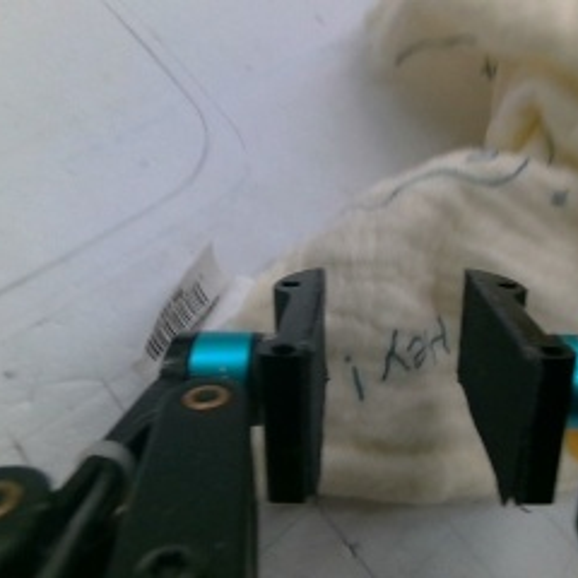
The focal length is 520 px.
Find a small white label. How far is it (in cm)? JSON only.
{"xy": [203, 282], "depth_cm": 12.5}
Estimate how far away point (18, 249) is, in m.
0.12
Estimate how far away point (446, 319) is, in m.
0.10
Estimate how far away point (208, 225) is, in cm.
13.6
